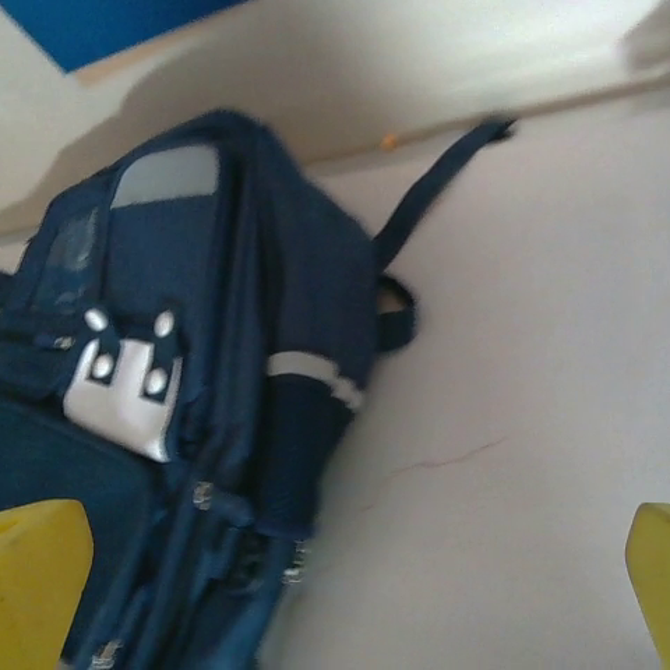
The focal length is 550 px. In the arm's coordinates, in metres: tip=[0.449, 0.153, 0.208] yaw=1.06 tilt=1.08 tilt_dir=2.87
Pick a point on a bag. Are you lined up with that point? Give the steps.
Bag: pixel (159, 419)
Spot straight below the gripper: (530, 620)
Gap right in the image ≈ -0.173 m
Gap up in the image ≈ 0.098 m
Image right, in the arm's axes = (cos(yaw), sin(yaw)) = (cos(1.06), sin(1.06)) = (0.489, 0.872)
Image up, in the arm's axes = (-sin(yaw), cos(yaw)) = (-0.872, 0.489)
Move = gap right × image right + gap up × image up = -0.173 × (0.489, 0.872) + 0.098 × (-0.872, 0.489) = (-0.170, -0.103) m
Target = tip + move = (0.449, 0.153) + (-0.170, -0.103) = (0.279, 0.050) m
Distance to move = √((-0.170)² + (-0.103)²) = 0.199 m
Lined up (within 0.02 m)? 0.199 ≥ 0.02, so no
